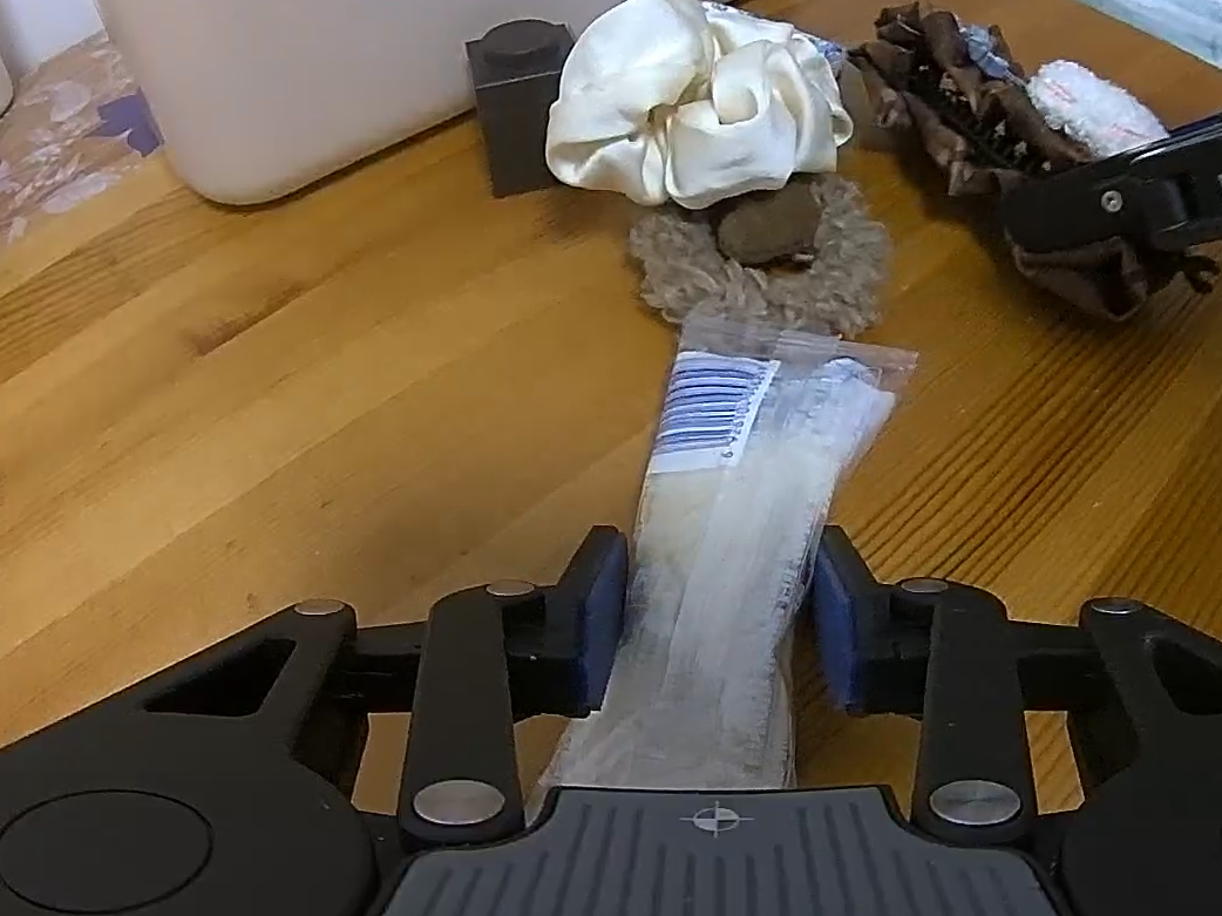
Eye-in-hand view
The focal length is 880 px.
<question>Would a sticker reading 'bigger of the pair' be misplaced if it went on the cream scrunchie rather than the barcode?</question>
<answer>no</answer>
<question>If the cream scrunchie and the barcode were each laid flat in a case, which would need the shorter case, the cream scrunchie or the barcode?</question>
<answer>the barcode</answer>
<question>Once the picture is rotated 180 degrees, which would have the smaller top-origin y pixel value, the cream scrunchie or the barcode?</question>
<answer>the barcode</answer>
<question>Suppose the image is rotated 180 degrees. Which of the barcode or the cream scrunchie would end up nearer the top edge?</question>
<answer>the barcode</answer>
